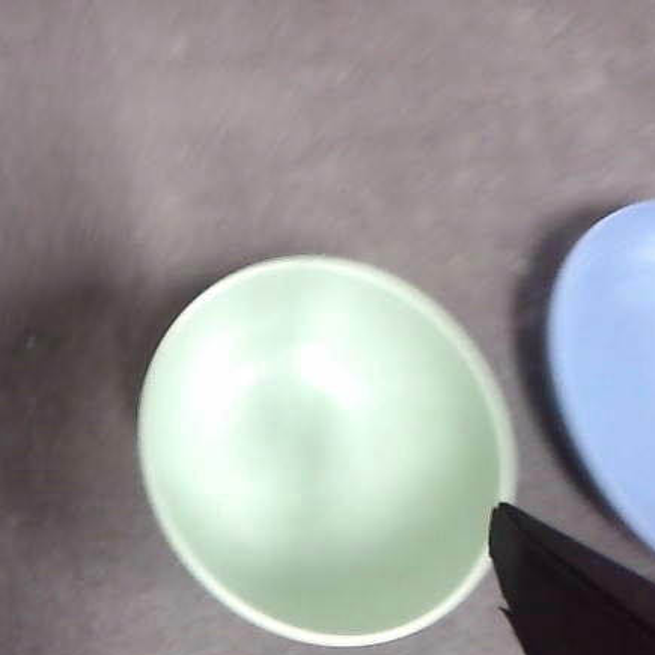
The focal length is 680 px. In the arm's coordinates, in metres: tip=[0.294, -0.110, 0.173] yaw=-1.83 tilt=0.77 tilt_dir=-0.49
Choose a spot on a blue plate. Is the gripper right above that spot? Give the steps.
Blue plate: at (628, 342)
Spot straight below the gripper: (157, 587)
Gap right in the image ≈ 0.230 m
Gap up in the image ≈ 0.120 m
Image right, in the arm's axes = (cos(yaw), sin(yaw)) = (cos(-1.83), sin(-1.83)) = (-0.256, -0.967)
Image up, in the arm's axes = (-sin(yaw), cos(yaw)) = (0.967, -0.256)
Move = gap right × image right + gap up × image up = 0.230 × (-0.256, -0.967) + 0.120 × (0.967, -0.256) = (0.057, -0.253) m
Target = tip + move = (0.294, -0.110) + (0.057, -0.253) = (0.351, -0.363) m
Length of the move = √(0.057² + (-0.253)²) = 0.259 m
Lined up (within 0.02 m)? 0.259 ≥ 0.02, so no
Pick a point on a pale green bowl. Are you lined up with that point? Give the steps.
Pale green bowl: at (327, 437)
Spot straight below the gripper: (157, 587)
Gap right in the image ≈ 0.071 m
Gap up in the image ≈ 0.062 m
Image right, in the arm's axes = (cos(yaw), sin(yaw)) = (cos(-1.83), sin(-1.83)) = (-0.256, -0.967)
Image up, in the arm's axes = (-sin(yaw), cos(yaw)) = (0.967, -0.256)
Move = gap right × image right + gap up × image up = 0.071 × (-0.256, -0.967) + 0.062 × (0.967, -0.256) = (0.042, -0.085) m
Target = tip + move = (0.294, -0.110) + (0.042, -0.085) = (0.336, -0.195) m
Length of the move = √(0.042² + (-0.085)²) = 0.095 m
Lined up (within 0.02 m)? 0.095 ≥ 0.02, so no
